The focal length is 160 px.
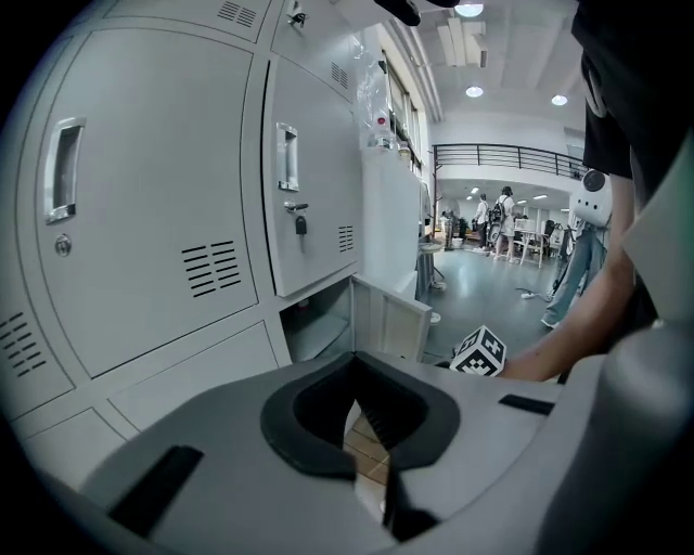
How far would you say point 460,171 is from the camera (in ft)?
13.960

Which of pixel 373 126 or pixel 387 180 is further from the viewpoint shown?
pixel 373 126

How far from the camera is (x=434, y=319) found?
1130 millimetres

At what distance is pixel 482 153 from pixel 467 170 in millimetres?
811

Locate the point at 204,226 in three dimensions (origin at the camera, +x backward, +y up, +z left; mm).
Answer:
(-157, 61, 175)

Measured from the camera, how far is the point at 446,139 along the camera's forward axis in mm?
4067

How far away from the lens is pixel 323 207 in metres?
0.310

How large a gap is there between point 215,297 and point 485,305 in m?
2.104

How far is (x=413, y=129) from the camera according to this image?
353.2 cm

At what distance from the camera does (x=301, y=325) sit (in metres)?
0.584

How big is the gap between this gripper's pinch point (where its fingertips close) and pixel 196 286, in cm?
20.5

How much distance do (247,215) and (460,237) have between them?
16.834ft

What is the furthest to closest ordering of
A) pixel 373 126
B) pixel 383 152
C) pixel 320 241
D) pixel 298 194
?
pixel 373 126
pixel 383 152
pixel 320 241
pixel 298 194

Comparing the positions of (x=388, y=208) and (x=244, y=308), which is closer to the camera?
(x=244, y=308)

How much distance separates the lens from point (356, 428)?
604 mm

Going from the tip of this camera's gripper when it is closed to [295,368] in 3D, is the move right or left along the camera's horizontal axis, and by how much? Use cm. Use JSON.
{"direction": "left", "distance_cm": 3.8}

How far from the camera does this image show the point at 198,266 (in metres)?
0.159

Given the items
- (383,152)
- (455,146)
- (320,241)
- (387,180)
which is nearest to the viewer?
(320,241)

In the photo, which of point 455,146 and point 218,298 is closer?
point 218,298

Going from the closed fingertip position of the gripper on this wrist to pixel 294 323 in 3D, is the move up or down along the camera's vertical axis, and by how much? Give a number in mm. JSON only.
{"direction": "down", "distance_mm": 129}

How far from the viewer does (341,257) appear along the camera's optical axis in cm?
39.1

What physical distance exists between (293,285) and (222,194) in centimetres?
17.3

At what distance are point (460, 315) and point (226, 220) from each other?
171.3cm

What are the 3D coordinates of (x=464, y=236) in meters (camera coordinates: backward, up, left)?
(-3.953, 1.091, -3.223)

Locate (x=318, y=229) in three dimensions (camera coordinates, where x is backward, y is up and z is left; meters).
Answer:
(-0.305, 0.090, 0.058)

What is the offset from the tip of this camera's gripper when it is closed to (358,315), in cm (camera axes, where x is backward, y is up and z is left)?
(-39.8, -7.3, -2.2)

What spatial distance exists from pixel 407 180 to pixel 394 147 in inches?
6.99
